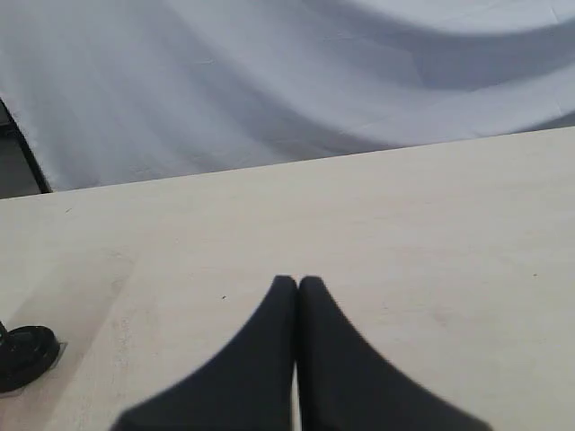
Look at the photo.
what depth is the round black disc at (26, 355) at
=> Approximately 38.4 centimetres.
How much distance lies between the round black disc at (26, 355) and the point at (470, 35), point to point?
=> Approximately 103.8 centimetres.
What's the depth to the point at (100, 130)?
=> Approximately 132.7 centimetres.
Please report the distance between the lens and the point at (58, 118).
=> Approximately 132.8 centimetres.
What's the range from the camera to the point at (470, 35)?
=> Approximately 102.2 centimetres.
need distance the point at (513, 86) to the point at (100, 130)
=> Approximately 112.5 centimetres.
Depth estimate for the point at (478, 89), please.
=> Approximately 108.0 centimetres.
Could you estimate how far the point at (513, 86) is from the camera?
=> Approximately 105.3 centimetres.
